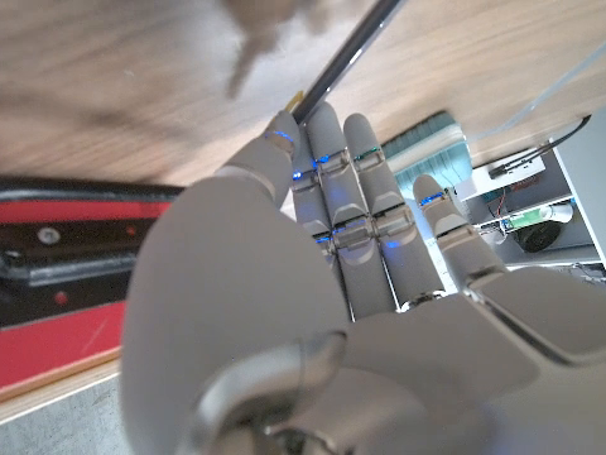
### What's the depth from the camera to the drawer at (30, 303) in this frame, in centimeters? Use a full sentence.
The distance between the lens and the drawer at (30, 303) is 12.2cm.

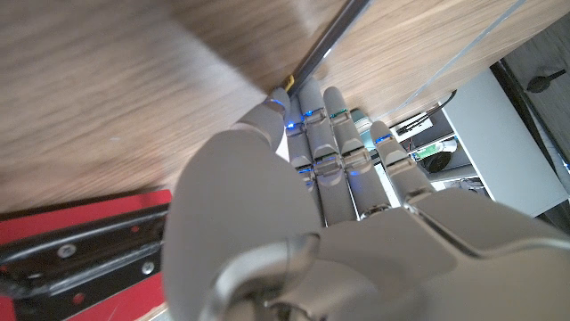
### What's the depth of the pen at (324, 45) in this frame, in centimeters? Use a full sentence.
The distance between the lens and the pen at (324, 45) is 11.0cm.

